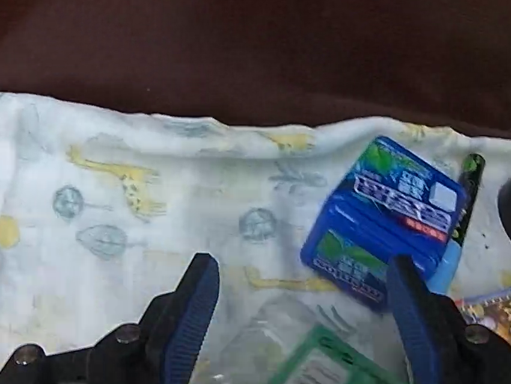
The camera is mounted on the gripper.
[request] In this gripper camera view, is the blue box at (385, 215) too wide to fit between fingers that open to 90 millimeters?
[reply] Nope
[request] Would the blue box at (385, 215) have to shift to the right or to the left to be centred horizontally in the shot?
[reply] left
